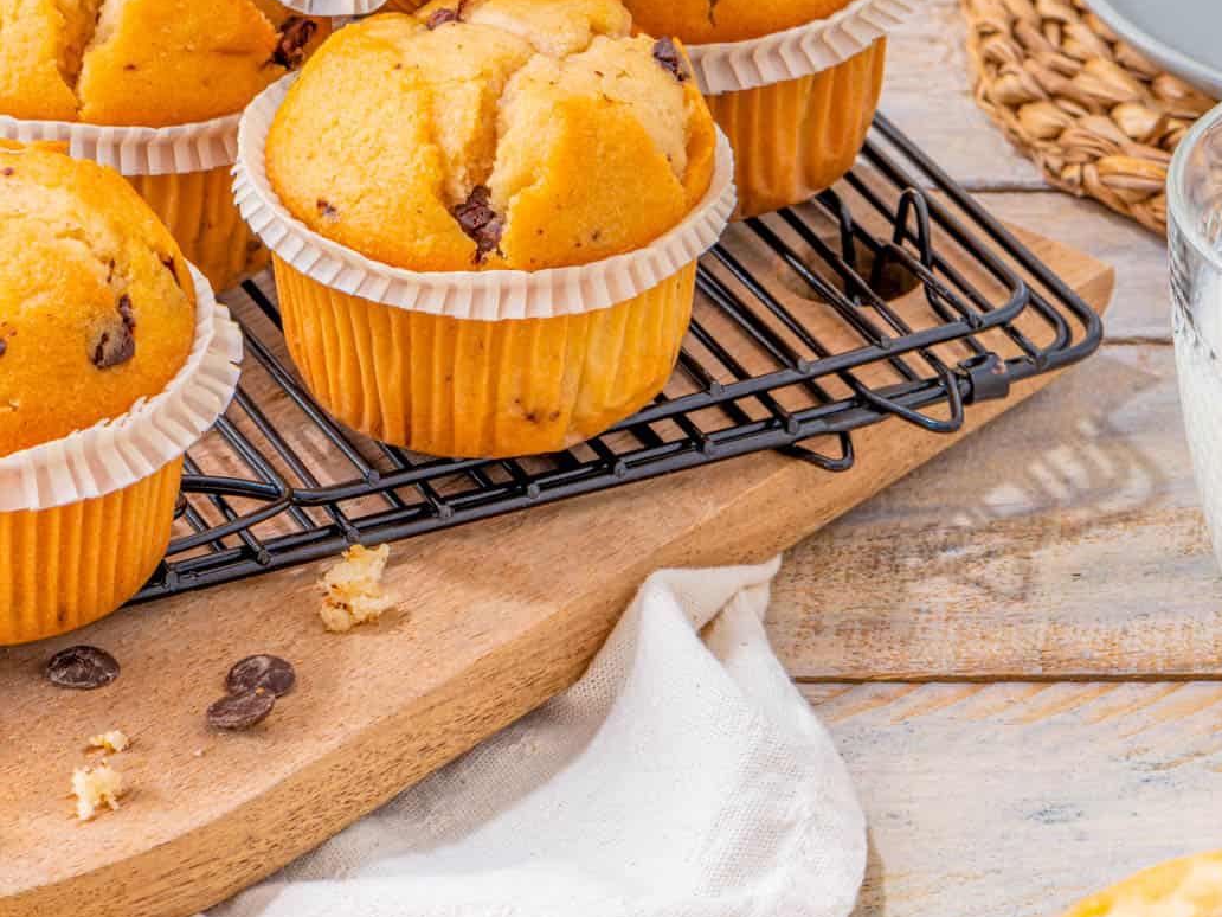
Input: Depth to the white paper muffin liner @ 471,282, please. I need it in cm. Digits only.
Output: 55.1
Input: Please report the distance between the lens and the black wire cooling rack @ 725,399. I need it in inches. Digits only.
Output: 23.1
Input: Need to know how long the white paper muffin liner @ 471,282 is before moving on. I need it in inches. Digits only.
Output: 2.8
